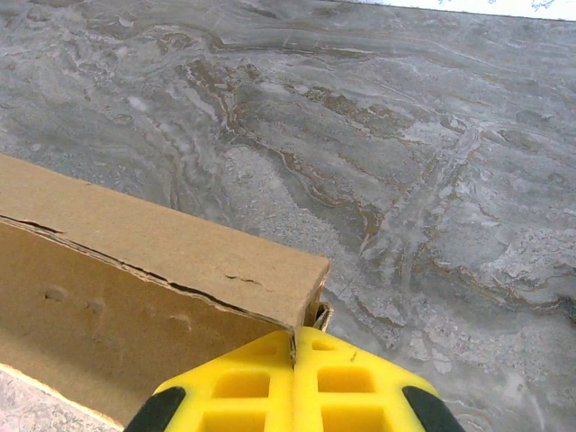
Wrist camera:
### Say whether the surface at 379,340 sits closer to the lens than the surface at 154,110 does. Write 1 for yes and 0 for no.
1

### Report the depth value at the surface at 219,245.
9.9cm

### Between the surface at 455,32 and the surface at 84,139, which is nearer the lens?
the surface at 84,139

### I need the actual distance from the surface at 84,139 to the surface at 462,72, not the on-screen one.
42.7cm

